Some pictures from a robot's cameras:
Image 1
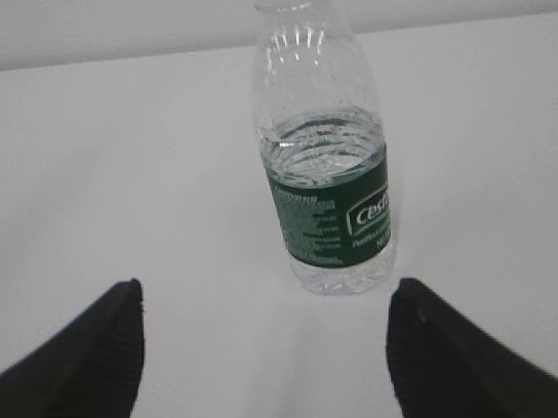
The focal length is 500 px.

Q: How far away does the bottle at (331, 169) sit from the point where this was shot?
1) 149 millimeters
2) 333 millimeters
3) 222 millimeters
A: 3
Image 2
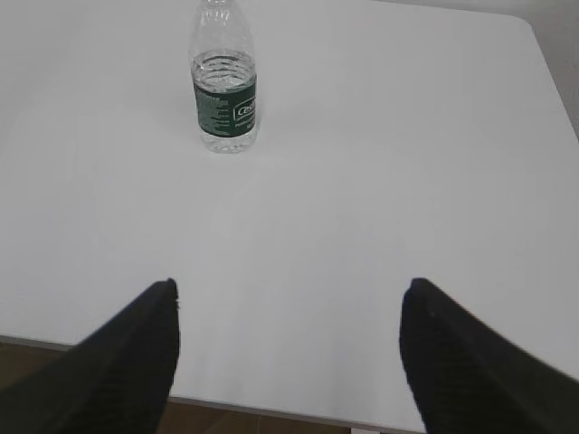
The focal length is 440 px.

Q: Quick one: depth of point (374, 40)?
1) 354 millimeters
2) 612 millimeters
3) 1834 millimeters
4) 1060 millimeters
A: 2
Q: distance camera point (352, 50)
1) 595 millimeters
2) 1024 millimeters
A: 1
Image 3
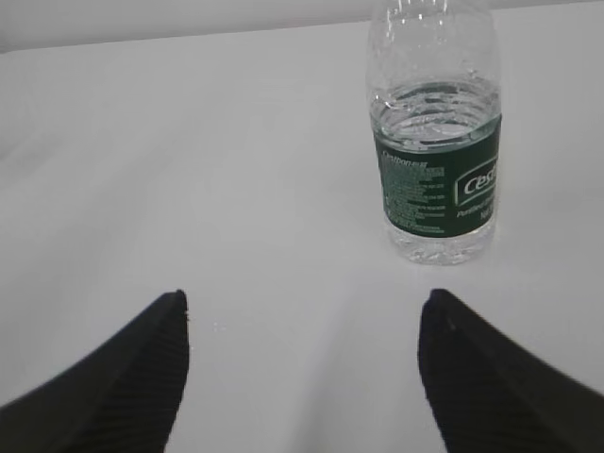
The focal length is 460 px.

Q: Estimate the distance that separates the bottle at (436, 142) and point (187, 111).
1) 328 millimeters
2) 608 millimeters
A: 1
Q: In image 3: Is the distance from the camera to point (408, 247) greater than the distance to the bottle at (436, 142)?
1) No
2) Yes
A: 2
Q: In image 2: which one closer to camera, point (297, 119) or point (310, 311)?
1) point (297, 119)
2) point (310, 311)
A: 2
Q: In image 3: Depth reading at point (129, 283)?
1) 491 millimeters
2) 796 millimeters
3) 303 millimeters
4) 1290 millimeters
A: 3
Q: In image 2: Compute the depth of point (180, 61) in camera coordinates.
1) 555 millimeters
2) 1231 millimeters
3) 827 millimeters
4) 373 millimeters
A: 1
